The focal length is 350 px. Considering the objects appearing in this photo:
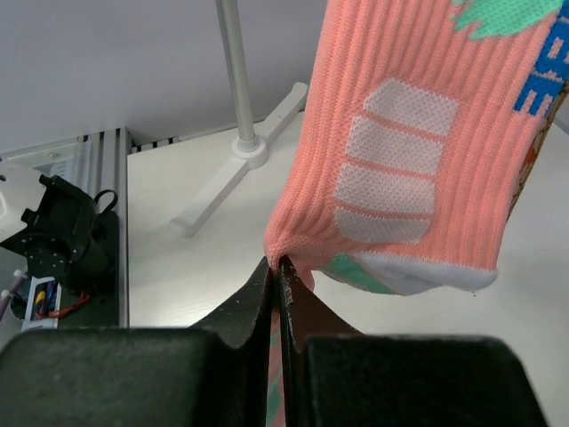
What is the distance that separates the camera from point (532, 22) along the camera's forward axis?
0.379 ft

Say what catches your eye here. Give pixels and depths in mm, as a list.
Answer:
- sock (409, 151): 129 mm

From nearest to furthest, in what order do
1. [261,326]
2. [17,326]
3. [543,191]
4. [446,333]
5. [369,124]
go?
[261,326], [369,124], [446,333], [17,326], [543,191]

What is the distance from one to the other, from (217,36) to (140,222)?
32.7 cm

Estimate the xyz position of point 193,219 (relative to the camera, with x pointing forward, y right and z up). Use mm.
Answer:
(485, -127, -4)

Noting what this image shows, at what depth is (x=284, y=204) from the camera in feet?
0.408

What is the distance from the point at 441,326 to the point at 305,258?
0.321m

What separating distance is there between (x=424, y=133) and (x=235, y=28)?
34.3 centimetres

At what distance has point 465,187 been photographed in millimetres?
136

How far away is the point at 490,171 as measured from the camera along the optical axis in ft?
0.438

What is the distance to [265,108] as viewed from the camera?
69.6 cm

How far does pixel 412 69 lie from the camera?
4.62 inches

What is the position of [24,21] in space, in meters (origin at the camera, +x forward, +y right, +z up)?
(0.484, -0.364, 0.273)

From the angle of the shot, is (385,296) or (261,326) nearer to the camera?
(261,326)

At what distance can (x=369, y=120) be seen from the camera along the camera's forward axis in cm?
11.8

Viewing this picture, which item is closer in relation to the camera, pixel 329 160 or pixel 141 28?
pixel 329 160

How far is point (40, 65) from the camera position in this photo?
20.89 inches

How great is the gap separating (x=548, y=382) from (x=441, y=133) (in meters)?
0.362
